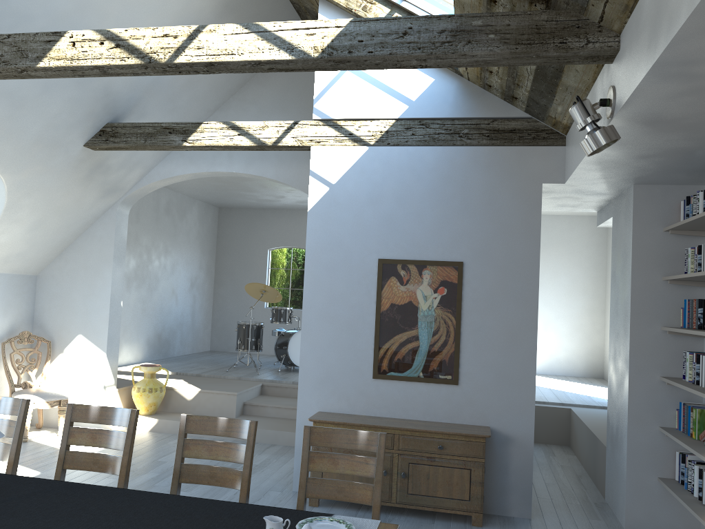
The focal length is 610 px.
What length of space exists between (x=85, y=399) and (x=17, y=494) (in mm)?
4755

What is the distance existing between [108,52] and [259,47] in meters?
0.99

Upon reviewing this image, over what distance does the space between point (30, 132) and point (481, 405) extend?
181 inches

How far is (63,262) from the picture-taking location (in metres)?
7.43

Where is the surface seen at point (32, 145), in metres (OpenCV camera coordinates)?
(-2.92, -1.08, 5.58)

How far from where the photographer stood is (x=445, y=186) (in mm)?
5302

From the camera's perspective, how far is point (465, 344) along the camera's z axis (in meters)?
5.18

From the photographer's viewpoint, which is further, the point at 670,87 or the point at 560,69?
the point at 560,69

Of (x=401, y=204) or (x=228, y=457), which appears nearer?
(x=228, y=457)

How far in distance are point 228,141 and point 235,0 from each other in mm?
1351

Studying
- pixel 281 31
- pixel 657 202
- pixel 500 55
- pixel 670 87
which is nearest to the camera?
pixel 670 87

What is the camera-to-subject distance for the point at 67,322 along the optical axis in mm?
7372

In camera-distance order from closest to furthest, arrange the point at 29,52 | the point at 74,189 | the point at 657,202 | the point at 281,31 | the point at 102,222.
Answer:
the point at 281,31 → the point at 29,52 → the point at 657,202 → the point at 74,189 → the point at 102,222

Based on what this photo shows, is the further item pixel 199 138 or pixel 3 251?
pixel 3 251

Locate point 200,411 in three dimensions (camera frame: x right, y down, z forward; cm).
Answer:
(-192, 186, 772)

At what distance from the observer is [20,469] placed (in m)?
5.63

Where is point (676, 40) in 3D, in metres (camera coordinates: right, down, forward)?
(1.23, -0.85, 2.32)

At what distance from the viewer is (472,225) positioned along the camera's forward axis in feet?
17.2

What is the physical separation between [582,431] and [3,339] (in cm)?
666

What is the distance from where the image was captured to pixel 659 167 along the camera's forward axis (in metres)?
4.37

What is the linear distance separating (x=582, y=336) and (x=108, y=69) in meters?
9.53

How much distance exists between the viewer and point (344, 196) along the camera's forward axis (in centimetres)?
547

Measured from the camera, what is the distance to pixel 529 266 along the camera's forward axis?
512 cm
